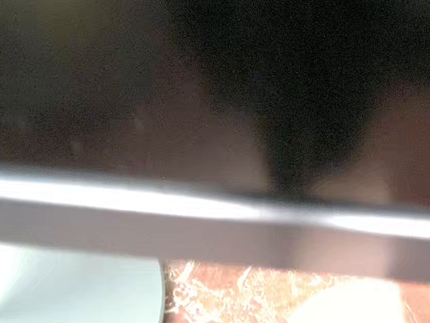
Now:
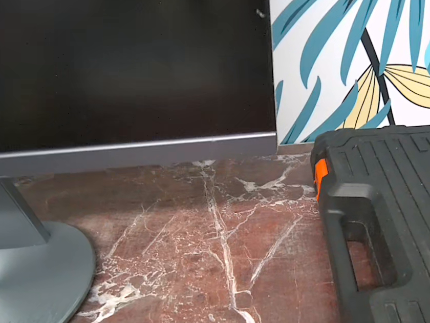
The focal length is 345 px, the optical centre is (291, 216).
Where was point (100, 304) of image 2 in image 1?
out of view
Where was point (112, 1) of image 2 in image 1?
out of view
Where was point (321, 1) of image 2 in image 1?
out of view
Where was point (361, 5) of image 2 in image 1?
out of view
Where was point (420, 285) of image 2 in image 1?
out of view
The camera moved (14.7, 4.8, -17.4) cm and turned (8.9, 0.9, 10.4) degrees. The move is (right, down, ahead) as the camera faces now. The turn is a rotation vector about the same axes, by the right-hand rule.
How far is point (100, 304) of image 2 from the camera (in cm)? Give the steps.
In image 1: out of view, so can't triangulate
Depth ≈ 36.0 cm
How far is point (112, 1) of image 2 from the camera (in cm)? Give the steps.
In image 1: out of view, so can't triangulate
Depth ≈ 16.9 cm
